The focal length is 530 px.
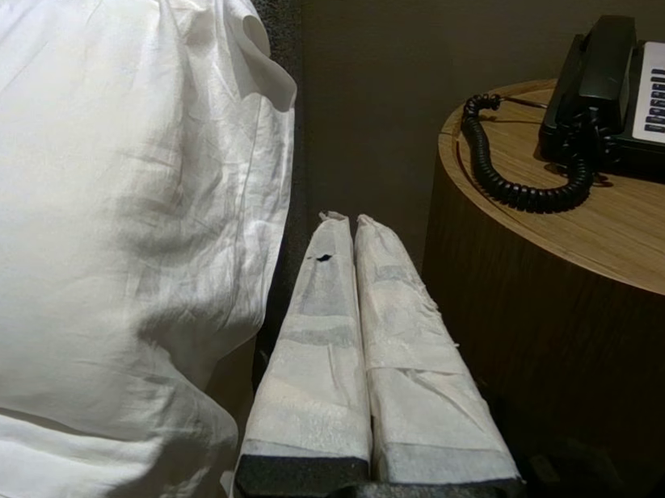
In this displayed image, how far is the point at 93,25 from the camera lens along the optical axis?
406mm

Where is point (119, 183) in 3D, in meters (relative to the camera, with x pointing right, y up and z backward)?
(-0.130, 0.040, -0.317)

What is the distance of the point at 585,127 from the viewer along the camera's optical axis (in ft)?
1.475

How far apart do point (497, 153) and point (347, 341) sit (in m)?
0.459

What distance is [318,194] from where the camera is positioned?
2.801 ft

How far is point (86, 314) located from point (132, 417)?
60mm

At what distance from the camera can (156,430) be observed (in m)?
0.277

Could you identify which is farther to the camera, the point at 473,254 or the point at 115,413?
the point at 473,254

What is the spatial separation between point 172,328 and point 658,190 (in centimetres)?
39.9

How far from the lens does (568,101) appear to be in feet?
1.530

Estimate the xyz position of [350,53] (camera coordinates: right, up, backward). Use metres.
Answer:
(0.023, 0.261, -0.714)

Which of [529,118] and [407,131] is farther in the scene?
[407,131]

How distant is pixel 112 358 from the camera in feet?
0.882

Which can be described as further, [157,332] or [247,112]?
[247,112]

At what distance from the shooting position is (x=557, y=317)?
0.393 metres

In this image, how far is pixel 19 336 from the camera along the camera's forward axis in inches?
10.27

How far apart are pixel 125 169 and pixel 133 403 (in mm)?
144

